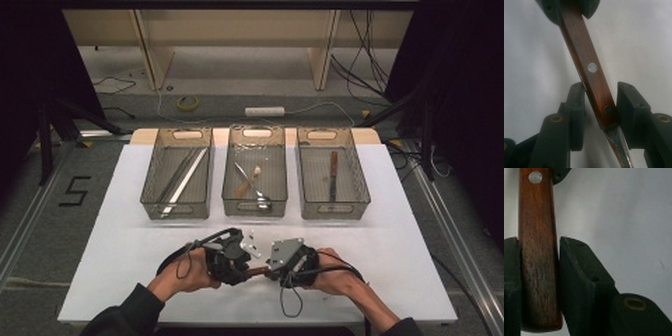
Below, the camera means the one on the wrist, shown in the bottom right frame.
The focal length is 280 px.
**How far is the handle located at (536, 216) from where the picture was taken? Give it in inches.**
Maybe 3.7 inches.

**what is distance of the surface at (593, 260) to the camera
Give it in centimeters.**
Looks like 8.4 centimeters.

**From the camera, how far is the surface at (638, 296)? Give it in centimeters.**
Its depth is about 7.7 centimeters.

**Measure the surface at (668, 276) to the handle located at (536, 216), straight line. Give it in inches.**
Around 3.7 inches.

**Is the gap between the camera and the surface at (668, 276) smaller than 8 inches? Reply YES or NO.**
YES

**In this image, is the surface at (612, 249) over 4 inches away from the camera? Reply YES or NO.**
YES

